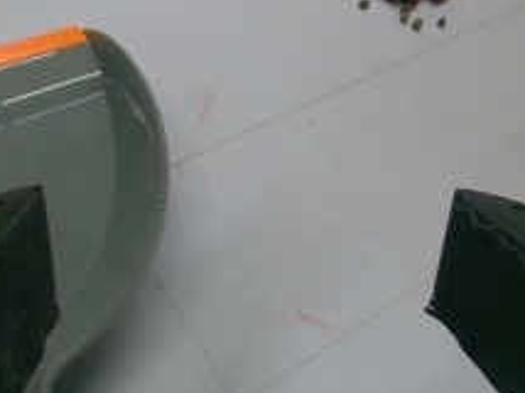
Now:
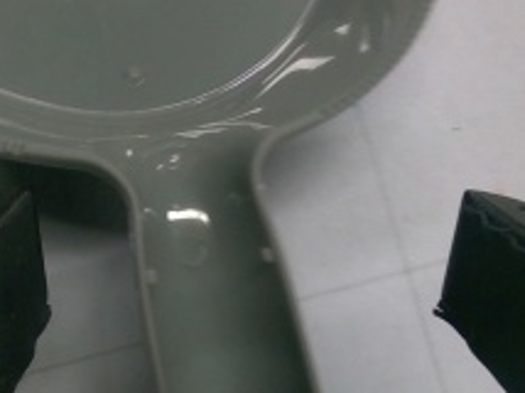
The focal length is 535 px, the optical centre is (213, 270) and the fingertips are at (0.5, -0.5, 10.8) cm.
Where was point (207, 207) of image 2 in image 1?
out of view
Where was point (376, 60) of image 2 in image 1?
[131, 258]
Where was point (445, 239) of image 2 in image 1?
[263, 369]
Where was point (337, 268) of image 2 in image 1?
out of view
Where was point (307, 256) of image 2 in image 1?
out of view
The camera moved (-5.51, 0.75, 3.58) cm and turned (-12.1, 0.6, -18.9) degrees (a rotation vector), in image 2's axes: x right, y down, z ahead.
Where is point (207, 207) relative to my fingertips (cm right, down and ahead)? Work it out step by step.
In image 1: out of view, so can't triangulate
Depth ≈ 10.3 cm
Right of the camera = (x - centre x) * depth / focal length = (207 - 213) * 10.3 / 535 = -0.1 cm
Down from the camera = (y - centre y) * depth / focal length = (207 - 270) * 10.3 / 535 = -1.2 cm
Offset = (right, down, depth) - fingertips = (-0.1, -1.2, 10.3) - (0.5, -0.5, 10.8) = (-0.6, -0.7, -0.5) cm
If I closed now, would that point be between the fingertips? yes
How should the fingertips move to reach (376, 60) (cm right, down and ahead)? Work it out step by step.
In image 1: (131, 258)
Lens distortion: small
Without the rotation = (131, 258) rotated by (12.1, -0.6, 18.9) degrees = (150, 116)
Shift in x = 150 - 376 = -226 px
Pixels from centre = 150 - 213 = -63 px
Depth = (focal length * move right - pixels from centre * move ahead) / shift = (535 * (-5.51) - (-63) * 3.58) / (-226) = (-2947.85 - (-225.54)) / (-226) = -2722.31 / (-226) = 12.0 cm
Right of the camera = (x - centre x) * depth / focal length = (376 - 213) * 12.0 / 535 = 3.7 cm
Down from the camera = (y - centre y) * depth / focal length = (60 - 270) * 12.0 / 535 = -4.7 cm
Offset = (right, down, depth) - fingertips = (3.7, -4.7, 12.0) - (0.5, -0.5, 10.8) = (3.2, -4.2, 1.2) cm
If I closed now, would that point be between the fingertips? no
